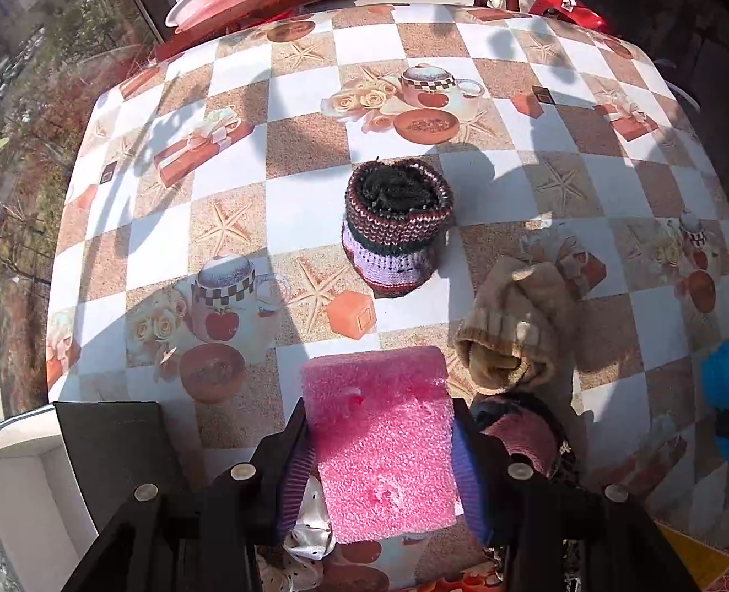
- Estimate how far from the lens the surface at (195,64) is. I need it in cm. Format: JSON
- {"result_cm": 28.7}
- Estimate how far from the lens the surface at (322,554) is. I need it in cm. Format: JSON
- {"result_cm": 15.2}
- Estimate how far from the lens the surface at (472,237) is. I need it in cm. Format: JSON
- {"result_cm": 22.2}
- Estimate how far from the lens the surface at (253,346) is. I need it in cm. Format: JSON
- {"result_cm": 21.3}
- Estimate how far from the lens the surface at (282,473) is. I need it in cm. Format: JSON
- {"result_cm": 7.4}
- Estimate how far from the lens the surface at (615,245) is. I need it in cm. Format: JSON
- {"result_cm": 21.5}
